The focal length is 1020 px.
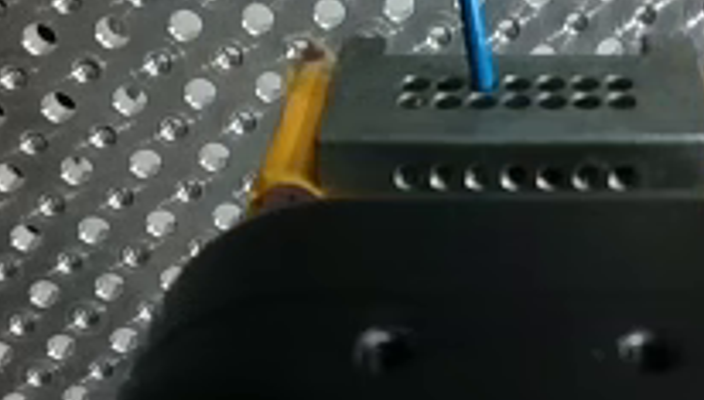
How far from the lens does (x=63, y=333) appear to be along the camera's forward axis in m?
0.339

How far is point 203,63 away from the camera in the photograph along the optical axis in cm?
30.0

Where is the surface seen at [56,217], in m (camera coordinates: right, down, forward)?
(-0.088, 0.005, 0.322)

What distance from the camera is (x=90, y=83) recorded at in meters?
0.304

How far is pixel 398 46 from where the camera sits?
0.297 metres

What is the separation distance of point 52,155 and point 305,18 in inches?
3.35

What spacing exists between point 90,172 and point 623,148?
22.8 cm

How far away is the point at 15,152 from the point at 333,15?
0.101 meters

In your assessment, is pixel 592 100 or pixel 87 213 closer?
pixel 592 100

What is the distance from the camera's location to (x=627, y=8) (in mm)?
288

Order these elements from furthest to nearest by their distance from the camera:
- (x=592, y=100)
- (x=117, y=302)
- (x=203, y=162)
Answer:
(x=117, y=302), (x=203, y=162), (x=592, y=100)

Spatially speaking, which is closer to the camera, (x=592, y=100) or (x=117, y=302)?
(x=592, y=100)

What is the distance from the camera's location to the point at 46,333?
0.339 meters

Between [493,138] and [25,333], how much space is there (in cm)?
25.6

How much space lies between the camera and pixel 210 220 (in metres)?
0.321

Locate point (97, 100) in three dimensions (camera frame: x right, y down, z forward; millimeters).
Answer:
(-72, -28, 306)

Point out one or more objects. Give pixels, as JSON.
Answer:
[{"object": "connector", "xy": [514, 100]}]

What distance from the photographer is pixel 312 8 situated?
292mm
